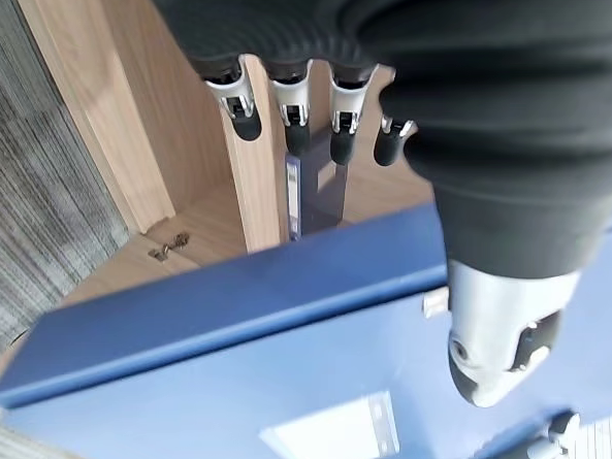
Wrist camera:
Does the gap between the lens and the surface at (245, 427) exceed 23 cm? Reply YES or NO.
NO
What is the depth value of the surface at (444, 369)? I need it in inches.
6.5
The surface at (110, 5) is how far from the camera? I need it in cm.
64.4
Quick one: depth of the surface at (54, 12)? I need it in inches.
22.8
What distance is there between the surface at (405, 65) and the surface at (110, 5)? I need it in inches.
31.7
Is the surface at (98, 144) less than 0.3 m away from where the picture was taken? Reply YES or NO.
NO
